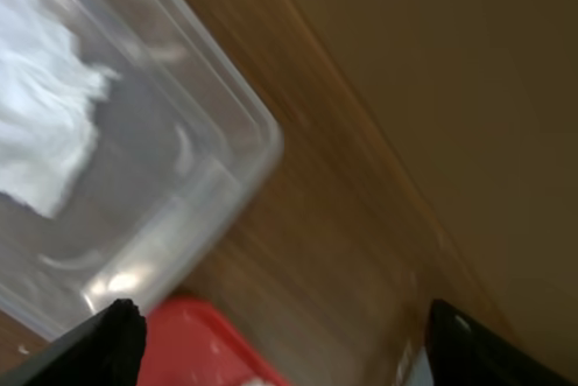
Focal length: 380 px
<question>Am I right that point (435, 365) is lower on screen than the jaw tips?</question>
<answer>Yes.</answer>
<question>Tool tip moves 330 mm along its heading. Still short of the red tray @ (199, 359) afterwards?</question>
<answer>No.</answer>
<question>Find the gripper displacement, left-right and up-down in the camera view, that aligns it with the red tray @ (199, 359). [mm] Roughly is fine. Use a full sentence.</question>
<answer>The in-plane displacement between the gripper axis and the red tray @ (199, 359) amounts to 74 mm left and 213 mm down.</answer>
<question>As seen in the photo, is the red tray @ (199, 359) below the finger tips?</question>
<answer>Yes.</answer>
